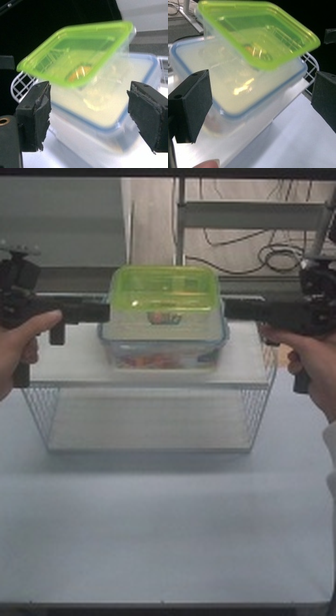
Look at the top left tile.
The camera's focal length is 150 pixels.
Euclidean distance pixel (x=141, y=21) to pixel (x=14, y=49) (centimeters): 149
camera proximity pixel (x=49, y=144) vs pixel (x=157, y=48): pixel (x=49, y=144)
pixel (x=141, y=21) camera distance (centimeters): 185
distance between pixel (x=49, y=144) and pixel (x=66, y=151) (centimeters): 8
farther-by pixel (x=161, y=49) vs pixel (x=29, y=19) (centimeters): 50
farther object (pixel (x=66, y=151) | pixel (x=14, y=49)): pixel (x=14, y=49)
